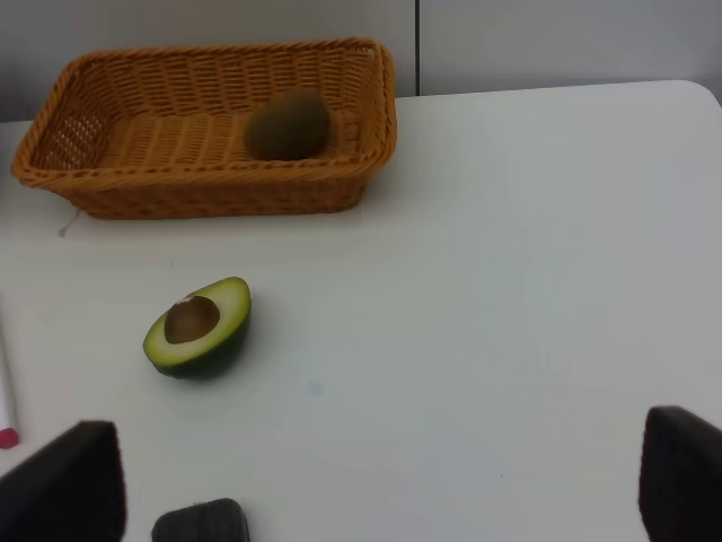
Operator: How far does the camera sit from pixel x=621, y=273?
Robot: about 49.8 centimetres
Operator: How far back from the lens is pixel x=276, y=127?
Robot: about 57.5 centimetres
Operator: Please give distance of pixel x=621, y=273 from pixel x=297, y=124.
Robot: about 28.2 centimetres
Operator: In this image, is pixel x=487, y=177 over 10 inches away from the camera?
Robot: yes
